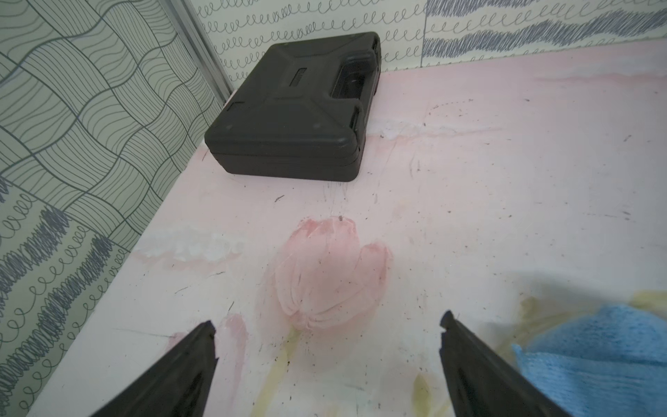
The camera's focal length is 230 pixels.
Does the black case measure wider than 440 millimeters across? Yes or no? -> No.
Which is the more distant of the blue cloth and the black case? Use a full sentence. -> Of the blue cloth and the black case, the one with the larger depth is the black case.
